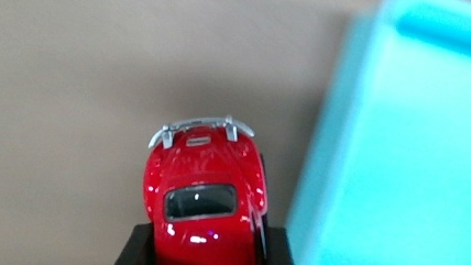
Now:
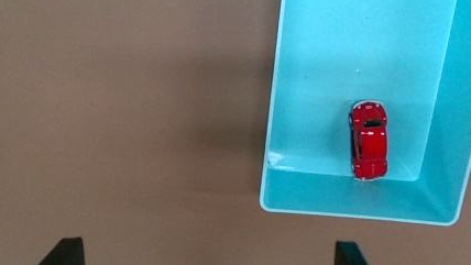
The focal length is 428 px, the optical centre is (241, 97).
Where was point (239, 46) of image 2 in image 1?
hidden
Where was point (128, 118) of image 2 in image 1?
[42, 236]
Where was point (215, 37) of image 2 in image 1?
hidden
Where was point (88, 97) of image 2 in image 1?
out of view
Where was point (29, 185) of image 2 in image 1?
out of view
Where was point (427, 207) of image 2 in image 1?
out of view
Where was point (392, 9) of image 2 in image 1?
out of view
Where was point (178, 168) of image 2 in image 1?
out of view
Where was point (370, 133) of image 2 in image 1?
out of view
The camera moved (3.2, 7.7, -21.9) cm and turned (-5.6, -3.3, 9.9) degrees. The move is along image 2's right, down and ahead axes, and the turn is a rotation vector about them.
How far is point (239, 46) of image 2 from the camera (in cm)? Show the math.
In image 1: hidden, so can't triangulate
Estimated depth ≈ 56.2 cm
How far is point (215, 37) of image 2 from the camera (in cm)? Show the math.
In image 1: hidden, so can't triangulate
Estimated depth ≈ 55.9 cm
